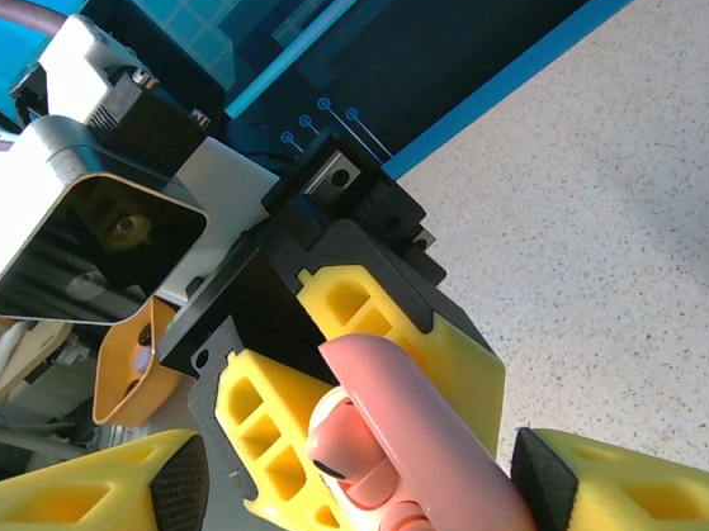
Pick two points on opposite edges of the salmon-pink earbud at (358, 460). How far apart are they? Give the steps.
True size ≈ 1.9 cm
Edges: (322, 422), (391, 495)
Size in the image = √((391 - 322)² + (495 - 422)²) = 100 px
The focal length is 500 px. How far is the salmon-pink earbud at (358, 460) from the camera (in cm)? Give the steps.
Distance from the camera = focal length · true size / size in the image = 500 · 1.9 / 100 = 9.5 cm
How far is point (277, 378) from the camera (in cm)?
13.4
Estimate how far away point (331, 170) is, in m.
0.162
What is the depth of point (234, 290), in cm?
16.2
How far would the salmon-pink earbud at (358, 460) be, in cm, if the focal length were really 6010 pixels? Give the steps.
Distance from the camera = focal length · true size / size in the image = 6010 · 1.9 / 100 = 114.2 cm
